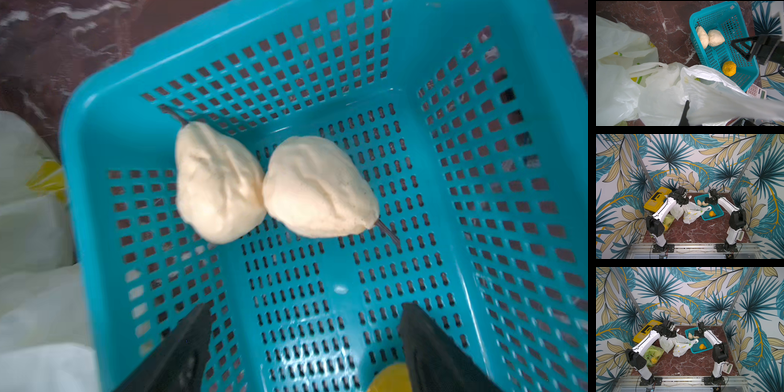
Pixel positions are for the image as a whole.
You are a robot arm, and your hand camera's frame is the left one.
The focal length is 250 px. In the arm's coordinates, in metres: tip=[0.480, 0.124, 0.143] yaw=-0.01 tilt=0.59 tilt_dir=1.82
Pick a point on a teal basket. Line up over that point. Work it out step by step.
Teal basket: pixel (405, 39)
Going straight down, the gripper lands at: (330, 251)
Gap right in the image ≈ 0.055 m
Gap up in the image ≈ 0.142 m
Image right, in the arm's axes = (cos(yaw), sin(yaw)) = (cos(-0.01), sin(-0.01)) = (1.000, -0.010)
Image up, in the arm's axes = (-sin(yaw), cos(yaw)) = (0.010, 1.000)
Move = gap right × image right + gap up × image up = 0.055 × (1.000, -0.010) + 0.142 × (0.010, 1.000) = (0.056, 0.141) m
Goal = tip + move = (0.480, 0.124) + (0.056, 0.141) = (0.536, 0.265) m
Distance to move = √(0.056² + 0.141²) = 0.152 m
Already lined up (within 0.02 m)? 0.152 ≥ 0.02, so no
